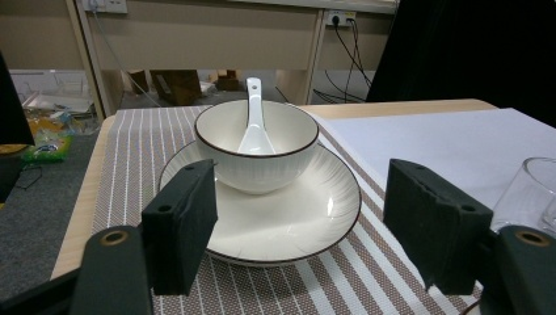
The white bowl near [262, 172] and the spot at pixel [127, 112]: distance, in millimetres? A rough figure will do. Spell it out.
Three hundred twenty-nine millimetres.
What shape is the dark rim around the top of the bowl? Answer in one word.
Round
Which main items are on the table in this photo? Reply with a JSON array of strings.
["bowl", "spoon", "plate", "striped mat", "white sheet", "clear glass"]
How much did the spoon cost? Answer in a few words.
Can't tell from the photo.
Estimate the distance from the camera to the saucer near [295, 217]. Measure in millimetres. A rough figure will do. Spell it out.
Two hundred sixty-four millimetres.
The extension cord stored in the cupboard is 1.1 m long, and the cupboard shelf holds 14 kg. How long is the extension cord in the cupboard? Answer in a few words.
1.1 m
